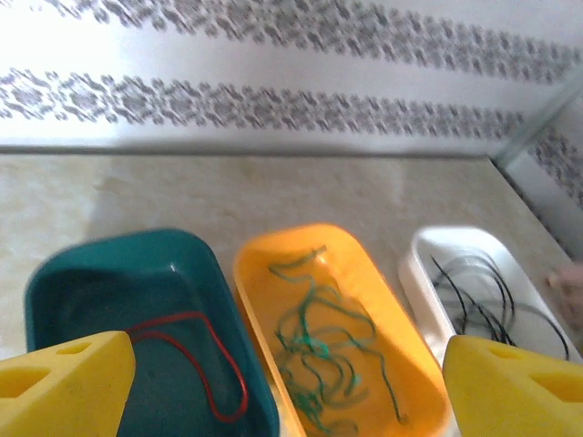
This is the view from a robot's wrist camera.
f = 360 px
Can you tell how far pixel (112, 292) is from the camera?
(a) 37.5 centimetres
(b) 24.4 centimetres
(a) 37.5 centimetres
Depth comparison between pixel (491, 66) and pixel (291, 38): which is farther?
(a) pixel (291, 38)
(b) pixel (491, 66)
(b) pixel (491, 66)
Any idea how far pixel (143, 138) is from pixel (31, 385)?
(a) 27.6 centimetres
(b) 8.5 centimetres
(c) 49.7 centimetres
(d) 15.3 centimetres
(c) 49.7 centimetres
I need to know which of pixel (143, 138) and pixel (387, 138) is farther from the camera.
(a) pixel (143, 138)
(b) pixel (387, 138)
(b) pixel (387, 138)
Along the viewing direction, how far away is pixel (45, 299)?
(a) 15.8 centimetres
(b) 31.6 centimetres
(b) 31.6 centimetres
